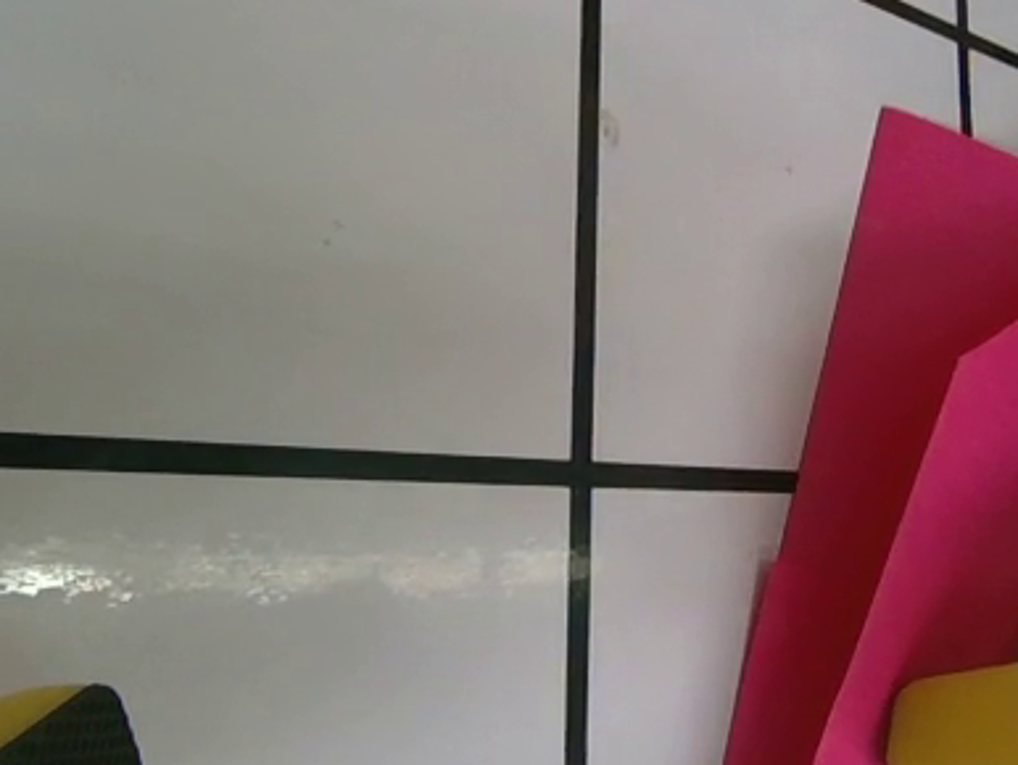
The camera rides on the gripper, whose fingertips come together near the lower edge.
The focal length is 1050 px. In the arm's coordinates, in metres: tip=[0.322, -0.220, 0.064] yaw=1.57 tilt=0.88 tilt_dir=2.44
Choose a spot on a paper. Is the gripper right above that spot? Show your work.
Paper: at (1016, 428)
Spot straight below the gripper: (377, 672)
Gap right in the picture ≈ 0.108 m
Gap up in the picture ≈ 0.036 m
Picture right, in the arm's axes = (cos(yaw), sin(yaw)) = (cos(1.57), sin(1.57)) = (0.001, 1.000)
Picture up, in the arm's axes = (-sin(yaw), cos(yaw)) = (-1.000, 0.001)
Move = gap right × picture right + gap up × picture up = 0.108 × (0.001, 1.000) + 0.036 × (-1.000, 0.001) = (-0.036, 0.108) m
New position = tip + move = (0.322, -0.220) + (-0.036, 0.108) = (0.286, -0.112) m
Length of the move = √((-0.036)² + 0.108²) = 0.114 m
Lined up (within 0.02 m)? 0.114 ≥ 0.02, so no
